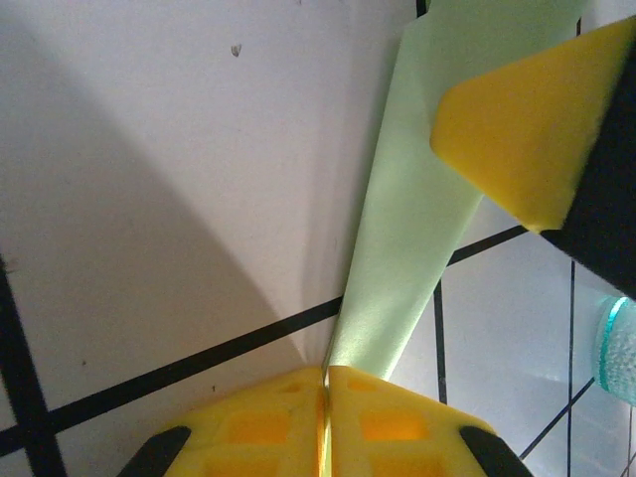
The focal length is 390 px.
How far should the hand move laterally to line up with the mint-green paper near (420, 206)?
27 mm right

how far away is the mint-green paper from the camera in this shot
108 mm

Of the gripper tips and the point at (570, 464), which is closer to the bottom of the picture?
the point at (570, 464)

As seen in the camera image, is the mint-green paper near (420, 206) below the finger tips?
no

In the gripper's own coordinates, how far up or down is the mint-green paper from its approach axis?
33 mm up

